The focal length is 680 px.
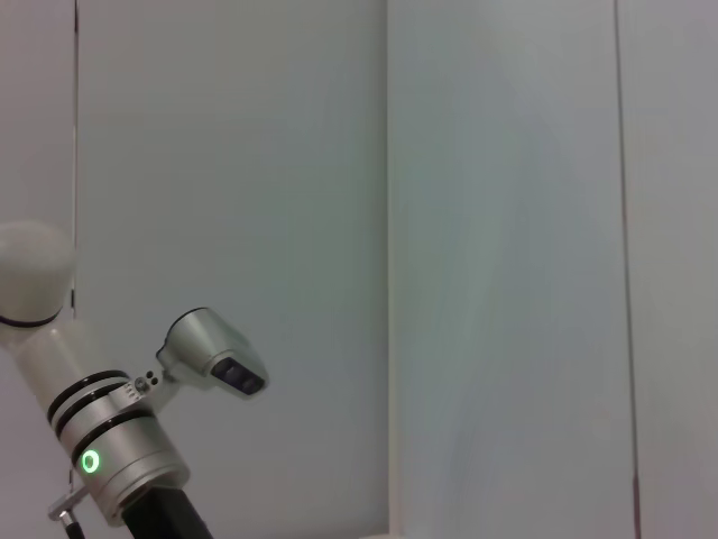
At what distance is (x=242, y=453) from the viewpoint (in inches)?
31.05

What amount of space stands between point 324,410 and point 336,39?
0.47 meters

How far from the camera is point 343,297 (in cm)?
85.6

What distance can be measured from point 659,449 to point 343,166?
508mm

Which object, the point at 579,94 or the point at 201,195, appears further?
the point at 201,195

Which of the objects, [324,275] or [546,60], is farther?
[324,275]

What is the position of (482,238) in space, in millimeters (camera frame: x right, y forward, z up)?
(123, 720, 35)

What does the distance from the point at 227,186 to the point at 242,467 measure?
0.33 m

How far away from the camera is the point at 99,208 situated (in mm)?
734

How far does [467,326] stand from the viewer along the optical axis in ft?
2.43

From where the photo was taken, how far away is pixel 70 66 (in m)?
0.73

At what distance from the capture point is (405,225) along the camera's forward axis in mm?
850

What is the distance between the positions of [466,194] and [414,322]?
176mm

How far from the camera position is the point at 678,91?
1.655 ft

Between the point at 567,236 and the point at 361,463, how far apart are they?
408 mm

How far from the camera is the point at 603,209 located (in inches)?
22.60

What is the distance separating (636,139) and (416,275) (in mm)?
343

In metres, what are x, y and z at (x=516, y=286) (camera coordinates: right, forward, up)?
(0.148, 0.672, -0.015)

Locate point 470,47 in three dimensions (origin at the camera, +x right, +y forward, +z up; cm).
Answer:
(11.4, 74.8, 24.5)

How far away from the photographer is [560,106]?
0.62 m

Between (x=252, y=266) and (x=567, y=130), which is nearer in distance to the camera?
(x=567, y=130)
